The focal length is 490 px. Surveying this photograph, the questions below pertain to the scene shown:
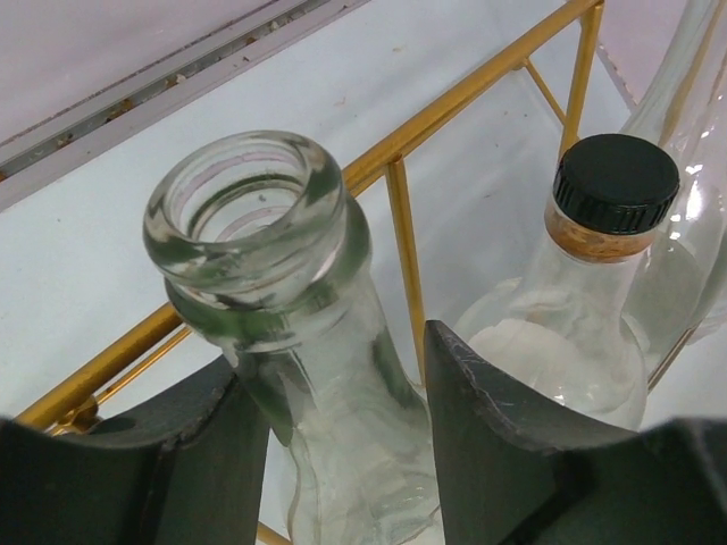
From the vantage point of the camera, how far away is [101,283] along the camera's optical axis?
0.271 meters

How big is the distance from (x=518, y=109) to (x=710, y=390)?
30.5 centimetres

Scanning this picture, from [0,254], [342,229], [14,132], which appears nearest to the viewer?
[342,229]

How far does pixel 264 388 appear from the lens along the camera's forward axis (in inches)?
3.98

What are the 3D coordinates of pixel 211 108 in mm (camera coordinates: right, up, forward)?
(-94, 102, 302)

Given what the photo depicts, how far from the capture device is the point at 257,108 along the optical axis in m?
0.311

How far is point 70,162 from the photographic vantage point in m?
0.277

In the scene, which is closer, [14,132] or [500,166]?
[14,132]

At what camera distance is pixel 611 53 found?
0.429 meters

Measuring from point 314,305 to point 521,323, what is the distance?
105 millimetres

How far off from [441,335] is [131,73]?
0.292 m

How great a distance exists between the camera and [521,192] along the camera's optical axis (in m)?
0.379

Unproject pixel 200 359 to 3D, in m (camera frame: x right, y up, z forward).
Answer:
(-0.096, -0.051, 0.286)

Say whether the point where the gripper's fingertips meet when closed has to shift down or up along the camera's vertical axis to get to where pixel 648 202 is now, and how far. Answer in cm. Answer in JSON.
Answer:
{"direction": "up", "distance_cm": 3.4}

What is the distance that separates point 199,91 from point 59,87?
7.8cm

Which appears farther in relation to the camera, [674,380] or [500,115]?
[674,380]

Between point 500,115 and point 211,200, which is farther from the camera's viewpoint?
point 500,115

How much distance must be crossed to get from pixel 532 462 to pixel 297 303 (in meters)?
0.047

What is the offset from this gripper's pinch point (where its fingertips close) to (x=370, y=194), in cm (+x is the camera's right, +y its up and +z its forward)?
(0.8, 7.1, 18.4)

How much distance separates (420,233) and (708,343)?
30.1cm

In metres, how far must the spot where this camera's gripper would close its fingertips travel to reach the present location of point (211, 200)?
0.068

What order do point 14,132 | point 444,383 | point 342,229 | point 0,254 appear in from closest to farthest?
point 342,229, point 444,383, point 0,254, point 14,132

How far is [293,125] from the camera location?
319 millimetres

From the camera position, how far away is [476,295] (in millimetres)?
356

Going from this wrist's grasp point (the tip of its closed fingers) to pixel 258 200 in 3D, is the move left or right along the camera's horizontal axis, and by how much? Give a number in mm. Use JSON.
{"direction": "left", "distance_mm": 18}

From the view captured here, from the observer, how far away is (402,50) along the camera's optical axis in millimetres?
352

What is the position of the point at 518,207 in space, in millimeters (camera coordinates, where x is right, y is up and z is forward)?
(119, 50, 376)
